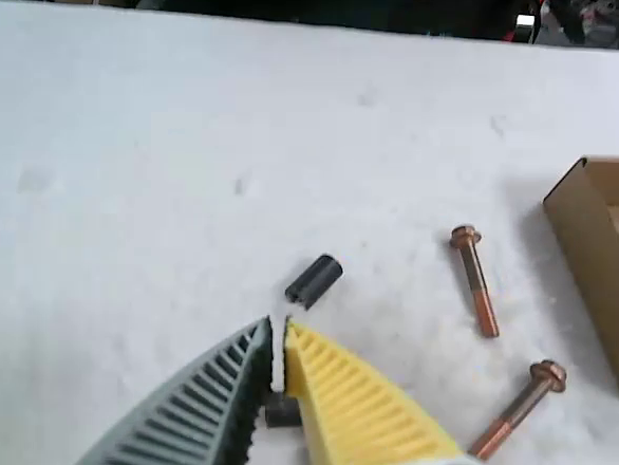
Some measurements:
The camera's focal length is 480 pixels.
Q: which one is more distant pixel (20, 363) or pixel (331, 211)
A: That's pixel (331, 211).
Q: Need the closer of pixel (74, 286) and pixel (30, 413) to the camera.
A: Pretty sure it's pixel (30, 413).
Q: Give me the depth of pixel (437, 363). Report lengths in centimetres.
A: 26.1 centimetres or so.
